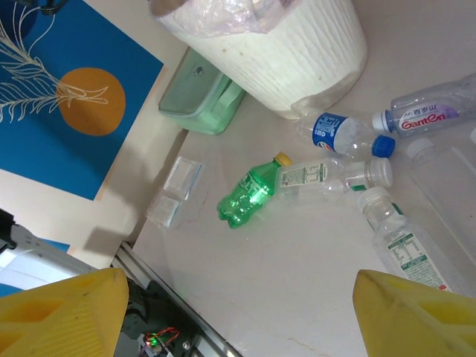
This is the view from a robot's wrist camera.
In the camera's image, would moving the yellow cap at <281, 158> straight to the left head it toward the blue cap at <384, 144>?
no
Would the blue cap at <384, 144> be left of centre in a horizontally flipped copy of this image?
yes
